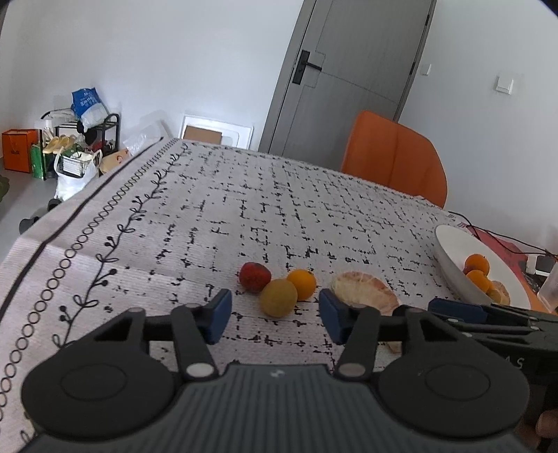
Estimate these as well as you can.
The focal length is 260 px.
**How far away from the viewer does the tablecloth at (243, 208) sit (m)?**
0.287 meters.

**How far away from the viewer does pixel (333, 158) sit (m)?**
1.743 meters.

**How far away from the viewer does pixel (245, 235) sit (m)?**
0.245 meters.

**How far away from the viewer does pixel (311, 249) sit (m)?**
0.258 meters.

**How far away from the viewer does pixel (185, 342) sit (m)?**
0.071 meters.

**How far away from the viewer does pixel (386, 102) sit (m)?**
1.521 meters.

